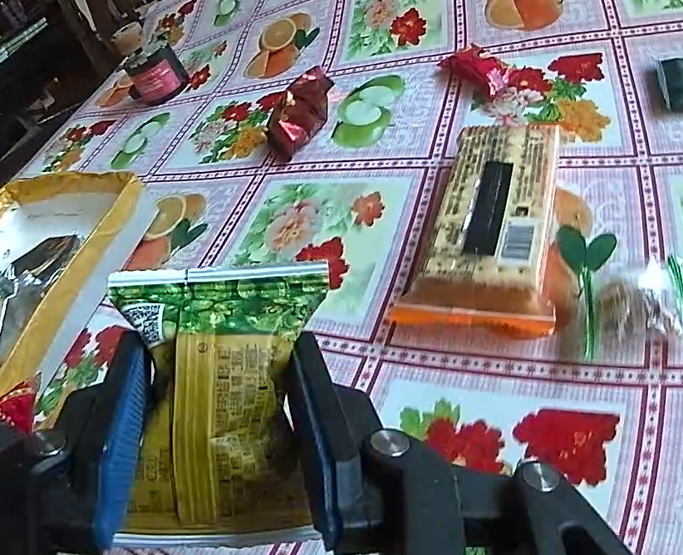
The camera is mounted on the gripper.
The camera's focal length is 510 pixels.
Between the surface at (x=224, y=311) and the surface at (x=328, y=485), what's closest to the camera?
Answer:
The surface at (x=328, y=485).
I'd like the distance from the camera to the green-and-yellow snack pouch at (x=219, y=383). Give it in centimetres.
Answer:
10.5 cm.
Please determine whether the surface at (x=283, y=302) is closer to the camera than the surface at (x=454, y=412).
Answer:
Yes.
